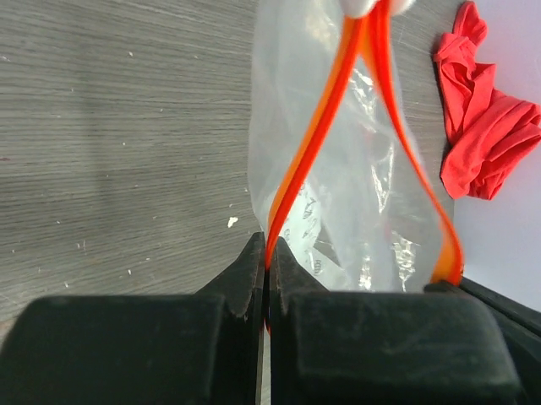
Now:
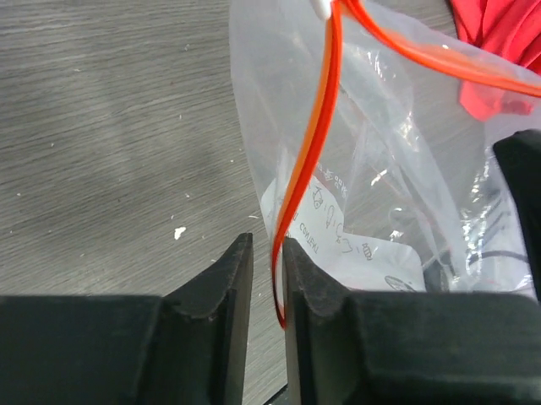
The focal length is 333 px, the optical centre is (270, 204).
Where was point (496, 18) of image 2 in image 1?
[474, 118]
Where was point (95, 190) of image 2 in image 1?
[180, 160]
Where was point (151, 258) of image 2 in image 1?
[205, 239]
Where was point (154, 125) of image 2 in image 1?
[237, 121]
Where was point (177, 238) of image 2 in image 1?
[229, 226]
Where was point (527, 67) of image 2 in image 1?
[492, 161]
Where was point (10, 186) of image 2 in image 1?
[120, 135]
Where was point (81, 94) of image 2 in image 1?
[193, 76]
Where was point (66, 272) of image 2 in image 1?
[137, 229]
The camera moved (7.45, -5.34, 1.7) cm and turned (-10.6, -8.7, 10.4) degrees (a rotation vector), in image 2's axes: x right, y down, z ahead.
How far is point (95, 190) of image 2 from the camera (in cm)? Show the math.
In image 1: (180, 160)
Lens distortion: small
Without the rotation = (180, 160) rotated by (10.6, 8.7, -10.4) degrees = (218, 111)
Disparity in x = 218 - 95 = 123 px
Pixels from centre = 218 - 270 = -52 px
Depth = (focal length × move right - pixels from centre × move ahead) / disparity = (333 × 7.45 - (-52) × 1.7) / 123 = (2480.85 - (-88.4)) / 123 = 2569.25 / 123 = 20.9 cm
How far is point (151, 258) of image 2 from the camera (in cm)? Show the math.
In image 1: (205, 239)
Lens distortion: small
Without the rotation = (205, 239) rotated by (10.6, 8.7, -10.4) degrees = (258, 184)
Disparity in x = 258 - 151 = 107 px
Pixels from centre = 258 - 270 = -12 px
Depth = (focal length × move right - pixels from centre × move ahead) / disparity = (333 × 7.45 - (-12) × 1.7) / 107 = (2480.85 - (-20.4)) / 107 = 2501.25 / 107 = 23.4 cm
